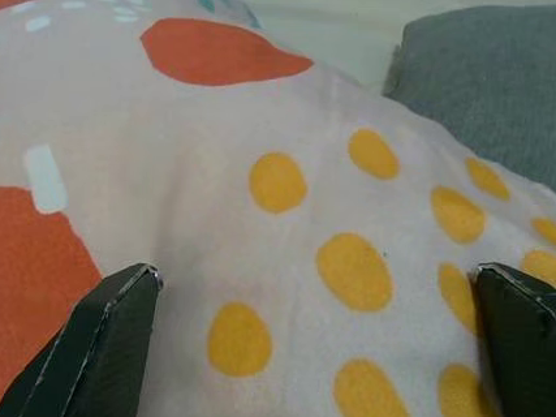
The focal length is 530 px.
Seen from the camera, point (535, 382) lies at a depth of 8 cm.
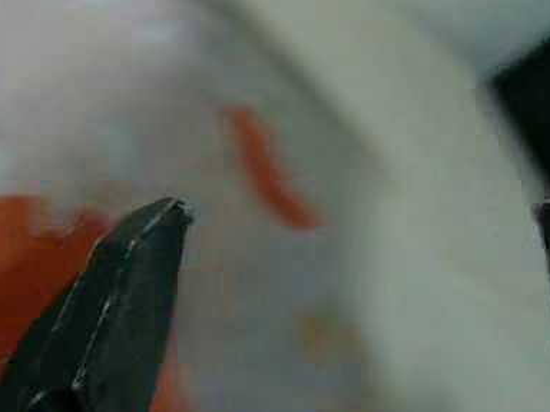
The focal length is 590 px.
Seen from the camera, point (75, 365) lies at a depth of 7 cm.
